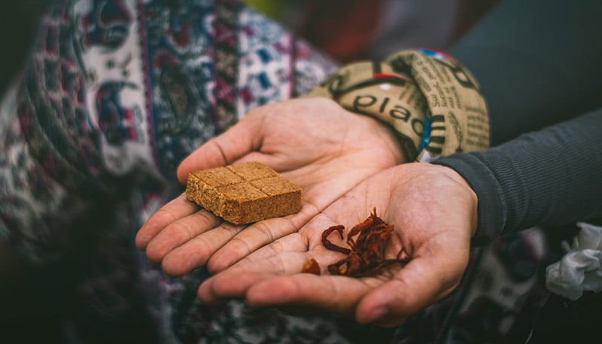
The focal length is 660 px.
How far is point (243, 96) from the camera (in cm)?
55.0
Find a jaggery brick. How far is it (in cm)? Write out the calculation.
Location: (244, 192)
Edge pixels: (186, 187), (300, 198)
Apparent size = sqrt((300 - 186)^2 + (198 - 187)^2) = 115 px
Real size: about 7.0 cm
Distance = focal length * real size / apparent size = 660 * 7.0 / 115 = 40.2 cm
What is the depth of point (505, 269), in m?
0.43
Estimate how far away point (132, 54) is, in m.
0.54
